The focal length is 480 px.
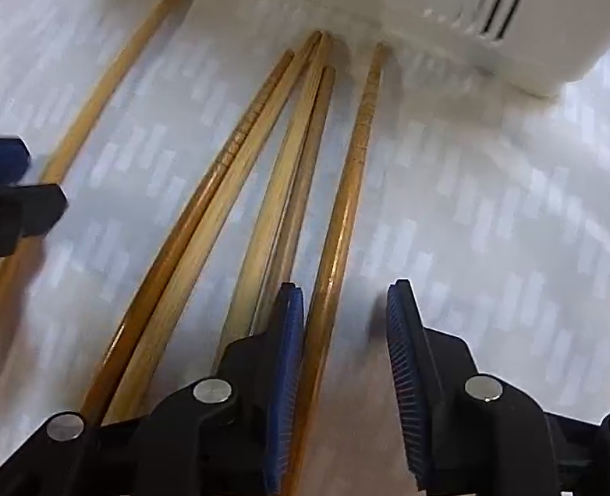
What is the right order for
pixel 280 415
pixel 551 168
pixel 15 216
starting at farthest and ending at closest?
1. pixel 551 168
2. pixel 15 216
3. pixel 280 415

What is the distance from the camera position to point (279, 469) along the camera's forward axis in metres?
0.073

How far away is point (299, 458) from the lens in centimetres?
12.5

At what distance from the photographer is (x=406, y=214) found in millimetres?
137

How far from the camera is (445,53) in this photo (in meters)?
0.144

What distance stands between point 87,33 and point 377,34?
0.110m

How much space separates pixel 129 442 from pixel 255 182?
0.290 feet

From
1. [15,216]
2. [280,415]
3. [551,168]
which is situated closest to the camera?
[280,415]

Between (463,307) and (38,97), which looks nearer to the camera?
(463,307)

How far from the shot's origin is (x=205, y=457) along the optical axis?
0.228ft

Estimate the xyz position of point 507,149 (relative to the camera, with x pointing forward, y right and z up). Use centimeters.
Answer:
(13.8, 6.3, 3.0)

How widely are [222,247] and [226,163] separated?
2.6 cm

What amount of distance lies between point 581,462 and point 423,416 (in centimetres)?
2.9

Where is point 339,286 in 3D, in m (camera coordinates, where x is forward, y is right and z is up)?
(0.135, 0.010, -0.011)

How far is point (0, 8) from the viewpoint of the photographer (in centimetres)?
16.6

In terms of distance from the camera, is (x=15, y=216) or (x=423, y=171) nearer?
(x=15, y=216)

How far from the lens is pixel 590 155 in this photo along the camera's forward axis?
0.136 metres

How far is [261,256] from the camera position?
0.453 feet

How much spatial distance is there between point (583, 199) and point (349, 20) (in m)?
0.099

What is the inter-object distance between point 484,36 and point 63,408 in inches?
6.82

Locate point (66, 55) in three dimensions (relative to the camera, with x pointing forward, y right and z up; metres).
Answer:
(0.156, -0.092, 0.070)

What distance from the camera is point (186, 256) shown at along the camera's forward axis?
13.8 centimetres
